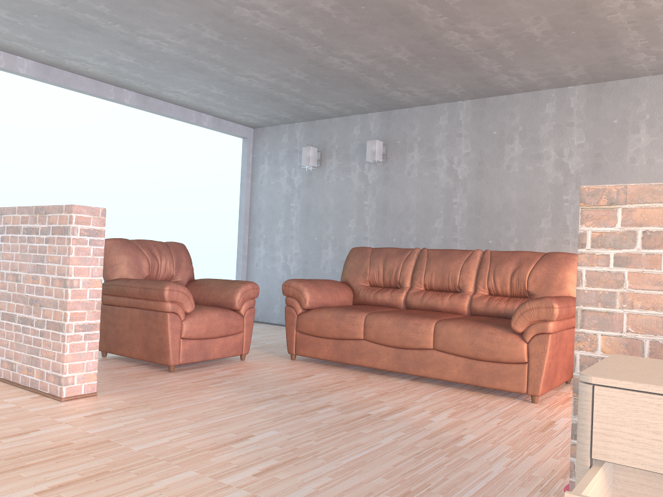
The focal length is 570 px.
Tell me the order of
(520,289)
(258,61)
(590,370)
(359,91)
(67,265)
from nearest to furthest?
(590,370) < (67,265) < (520,289) < (258,61) < (359,91)

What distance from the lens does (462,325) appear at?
12.5 feet

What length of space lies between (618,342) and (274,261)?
226 inches

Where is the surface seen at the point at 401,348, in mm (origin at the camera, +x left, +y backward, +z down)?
(-496, -4057, 707)

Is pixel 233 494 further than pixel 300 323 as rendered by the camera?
No

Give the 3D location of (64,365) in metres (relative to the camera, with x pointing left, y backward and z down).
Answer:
(1.43, -3.07, 0.63)

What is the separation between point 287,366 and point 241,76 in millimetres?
2678

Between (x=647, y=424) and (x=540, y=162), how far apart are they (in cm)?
452

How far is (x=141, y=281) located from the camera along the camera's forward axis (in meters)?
4.04

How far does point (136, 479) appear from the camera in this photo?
2.06 m

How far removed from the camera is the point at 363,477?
2177mm

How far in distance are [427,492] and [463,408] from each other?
4.35 feet

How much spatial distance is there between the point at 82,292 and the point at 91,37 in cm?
235

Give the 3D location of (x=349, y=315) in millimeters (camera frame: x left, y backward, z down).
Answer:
(-138, -4309, 503)

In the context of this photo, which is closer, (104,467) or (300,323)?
(104,467)

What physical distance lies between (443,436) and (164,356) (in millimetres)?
2059

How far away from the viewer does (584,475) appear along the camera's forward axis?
1136 mm

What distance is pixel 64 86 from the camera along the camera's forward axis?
536 cm

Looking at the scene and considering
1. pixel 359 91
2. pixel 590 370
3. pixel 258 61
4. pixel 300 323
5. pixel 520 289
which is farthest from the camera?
pixel 359 91

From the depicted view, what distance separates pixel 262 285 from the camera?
23.5 feet

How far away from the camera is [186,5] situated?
12.5 feet

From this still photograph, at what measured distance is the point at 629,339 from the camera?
4.94 ft

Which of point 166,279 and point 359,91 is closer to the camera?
point 166,279
